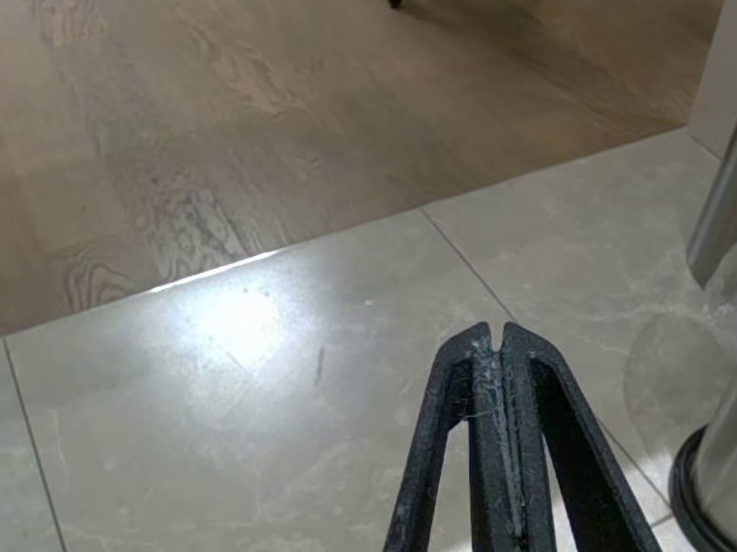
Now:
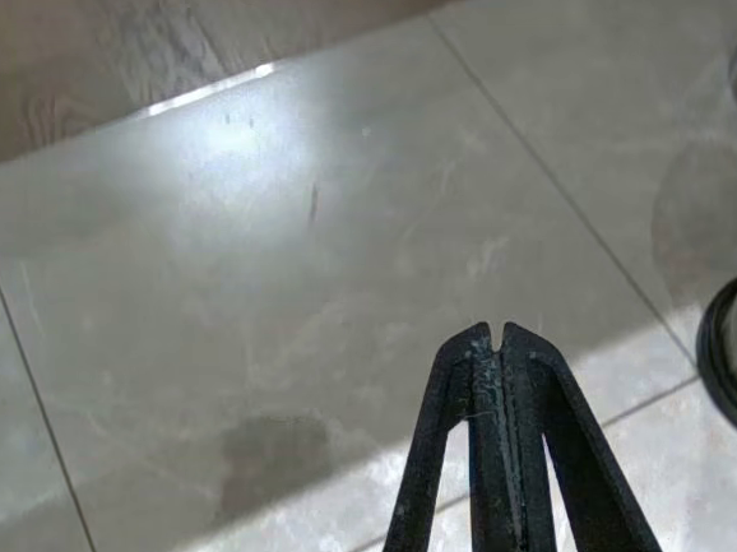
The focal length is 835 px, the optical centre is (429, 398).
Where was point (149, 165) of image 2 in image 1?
[173, 327]
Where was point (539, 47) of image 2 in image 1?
[521, 236]
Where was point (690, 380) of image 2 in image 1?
[664, 518]
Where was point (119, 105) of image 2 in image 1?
[150, 277]
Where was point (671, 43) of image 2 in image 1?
[635, 234]
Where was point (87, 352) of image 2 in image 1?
[106, 488]
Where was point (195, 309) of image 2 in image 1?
[209, 451]
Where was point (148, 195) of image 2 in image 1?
[171, 353]
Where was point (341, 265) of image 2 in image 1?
[343, 415]
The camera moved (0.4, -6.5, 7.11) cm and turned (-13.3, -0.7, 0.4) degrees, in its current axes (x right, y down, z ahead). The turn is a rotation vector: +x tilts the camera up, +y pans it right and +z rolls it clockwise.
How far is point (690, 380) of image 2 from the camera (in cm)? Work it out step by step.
Same point in image 1: (664, 518)
Lens distortion: small
Without the rotation = (664, 518) rotated by (13.3, 0.7, -0.4) degrees = (674, 322)
Disparity in y = 322 - 380 = -58 px
Pixels from centre = 322 - 398 = -76 px
Depth = (focal length * move down - pixels from centre * move ahead) / disparity = (835 * (-6.5) - (-76) * 7.11) / (-58) = (-5427.5 - (-540.36)) / (-58) = -4887.14 / (-58) = 84.3 cm
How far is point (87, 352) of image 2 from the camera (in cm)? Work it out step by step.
Same point in image 1: (106, 488)
Lens distortion: small
Without the rotation = (106, 488) rotated by (13.3, 0.7, -0.4) degrees = (117, 296)
Disparity in y = 296 - 352 = -56 px
Pixels from centre = 296 - 398 = -102 px
Depth = (focal length * move down - pixels from centre * move ahead) / disparity = (835 * (-6.5) - (-102) * 7.11) / (-56) = (-5427.5 - (-725.22)) / (-56) = -4702.28 / (-56) = 84.0 cm
